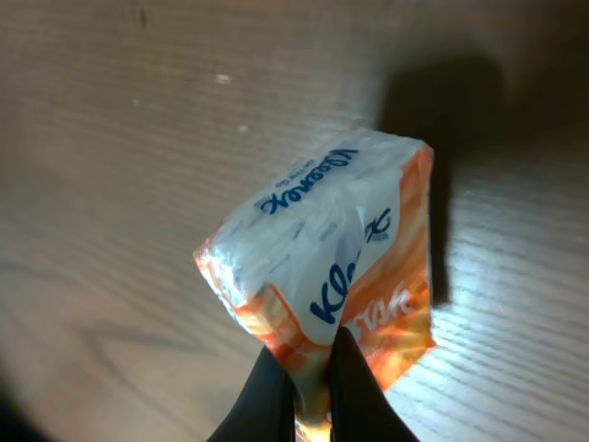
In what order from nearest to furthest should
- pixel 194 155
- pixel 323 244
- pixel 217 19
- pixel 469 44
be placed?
1. pixel 323 244
2. pixel 469 44
3. pixel 217 19
4. pixel 194 155

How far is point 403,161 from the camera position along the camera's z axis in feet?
0.299

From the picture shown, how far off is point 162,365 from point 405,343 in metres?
0.154

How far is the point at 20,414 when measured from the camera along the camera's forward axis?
1.170 ft

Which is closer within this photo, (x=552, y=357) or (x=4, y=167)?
(x=552, y=357)

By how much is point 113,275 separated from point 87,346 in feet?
0.247

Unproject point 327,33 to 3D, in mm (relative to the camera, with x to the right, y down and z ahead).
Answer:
(9, -54, 113)

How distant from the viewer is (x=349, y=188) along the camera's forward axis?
0.276ft

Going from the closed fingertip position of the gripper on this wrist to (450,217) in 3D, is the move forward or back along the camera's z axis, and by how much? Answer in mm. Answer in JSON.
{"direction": "forward", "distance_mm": 21}

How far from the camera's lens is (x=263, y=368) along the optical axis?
7.3 cm

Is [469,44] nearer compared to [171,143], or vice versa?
[469,44]

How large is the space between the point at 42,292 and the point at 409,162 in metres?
0.250

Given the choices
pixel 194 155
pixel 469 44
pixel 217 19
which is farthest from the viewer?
pixel 194 155

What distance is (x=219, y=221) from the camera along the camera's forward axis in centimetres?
15.9

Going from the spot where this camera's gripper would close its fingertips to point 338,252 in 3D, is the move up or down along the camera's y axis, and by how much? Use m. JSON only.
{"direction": "up", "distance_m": 0.028}

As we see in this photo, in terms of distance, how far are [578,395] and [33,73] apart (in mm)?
242

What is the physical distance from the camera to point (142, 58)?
0.147m

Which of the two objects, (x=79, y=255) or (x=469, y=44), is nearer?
(x=469, y=44)

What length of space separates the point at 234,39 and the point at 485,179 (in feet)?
0.287

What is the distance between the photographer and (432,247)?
0.401 ft

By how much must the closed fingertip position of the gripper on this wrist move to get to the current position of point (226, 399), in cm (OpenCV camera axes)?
(-3.6, 5.6, 10.8)

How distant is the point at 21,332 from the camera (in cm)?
28.8

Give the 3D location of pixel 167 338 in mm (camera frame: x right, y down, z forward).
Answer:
(-65, 60, 206)

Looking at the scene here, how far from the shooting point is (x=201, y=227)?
0.541 ft

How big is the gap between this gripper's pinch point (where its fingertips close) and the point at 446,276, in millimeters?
57

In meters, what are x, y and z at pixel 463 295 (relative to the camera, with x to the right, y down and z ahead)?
(0.053, 0.023, 0.123)

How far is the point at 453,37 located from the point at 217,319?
14.4 cm
